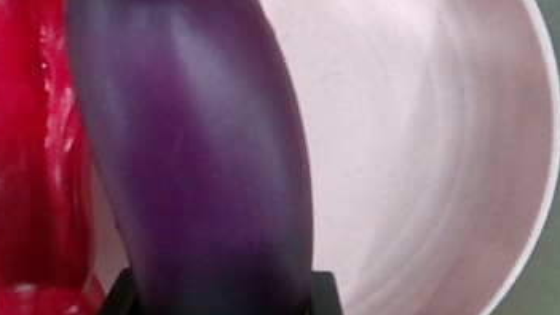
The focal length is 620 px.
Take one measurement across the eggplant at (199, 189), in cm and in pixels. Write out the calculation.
Real size ≈ 3.9 cm
Opposite edges: (111, 208), (308, 168)
Apparent size = √((308 - 111)² + (208 - 168)²) = 201 px
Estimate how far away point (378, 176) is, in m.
0.196
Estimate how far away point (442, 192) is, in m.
0.194
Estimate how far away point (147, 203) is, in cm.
11.4
